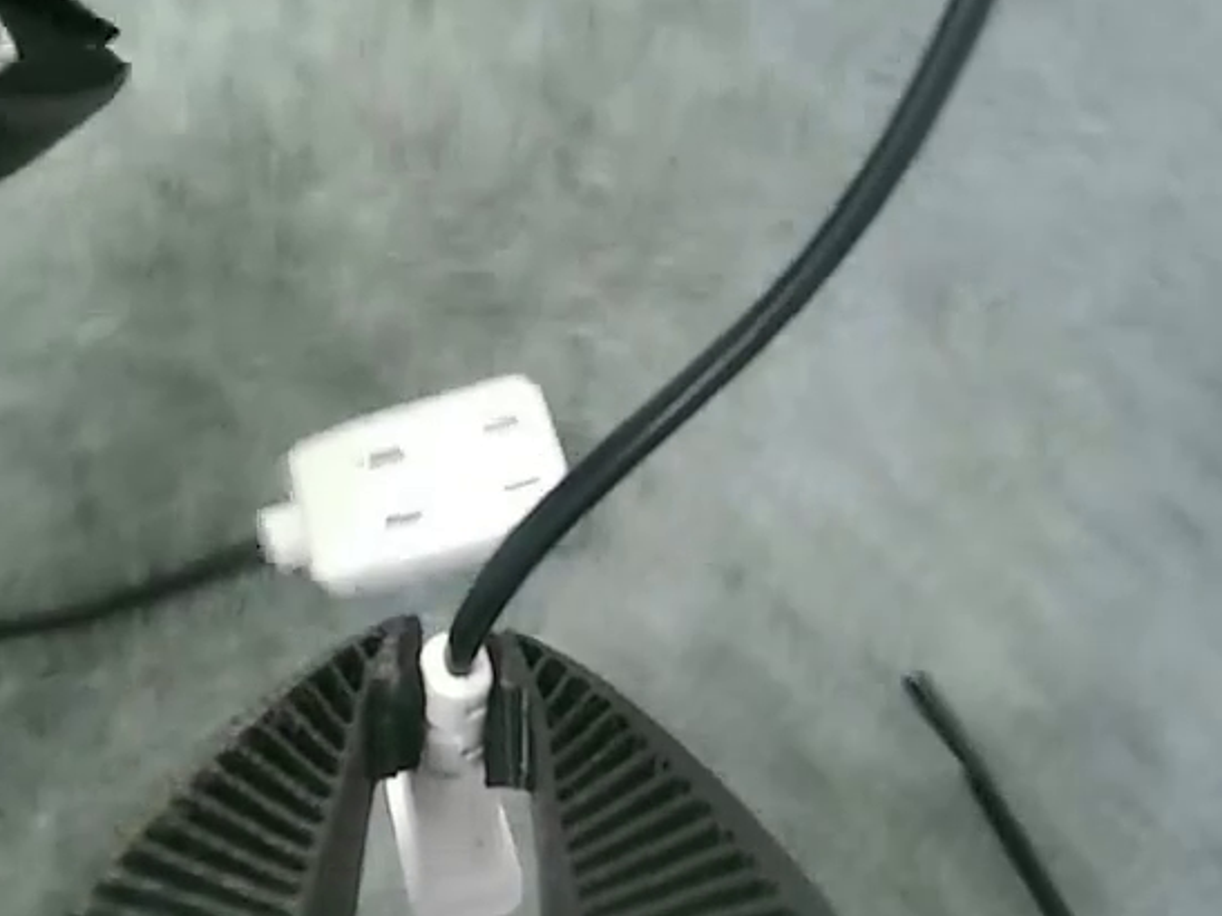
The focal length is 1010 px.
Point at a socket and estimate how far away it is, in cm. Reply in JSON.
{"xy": [425, 485], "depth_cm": 19.2}
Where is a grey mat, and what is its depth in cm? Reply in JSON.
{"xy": [1001, 626], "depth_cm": 21.3}
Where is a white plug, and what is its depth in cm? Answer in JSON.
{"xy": [454, 847], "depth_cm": 14.0}
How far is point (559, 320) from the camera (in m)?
0.24
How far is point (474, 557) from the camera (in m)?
0.19
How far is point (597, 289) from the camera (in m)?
0.24
